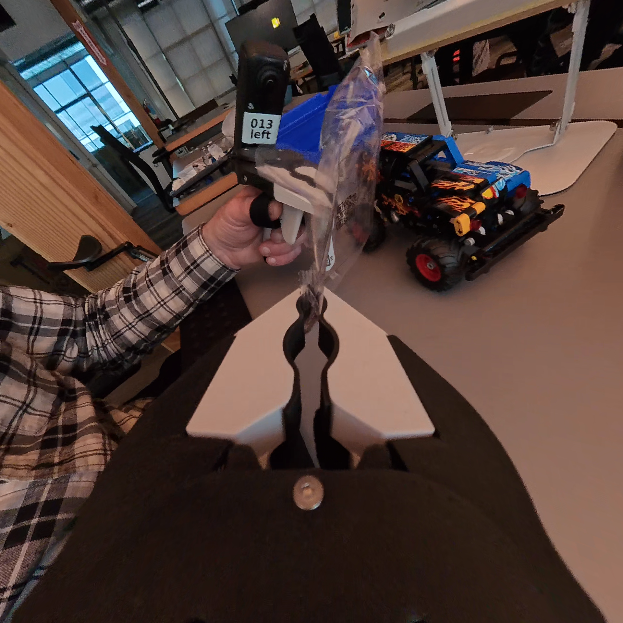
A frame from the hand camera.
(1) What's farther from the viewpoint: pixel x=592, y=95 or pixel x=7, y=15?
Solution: Pixel x=7, y=15
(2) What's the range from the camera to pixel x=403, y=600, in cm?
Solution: Roughly 3.8 centimeters
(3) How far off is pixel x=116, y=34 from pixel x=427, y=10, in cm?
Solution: Roughly 725.6 centimeters
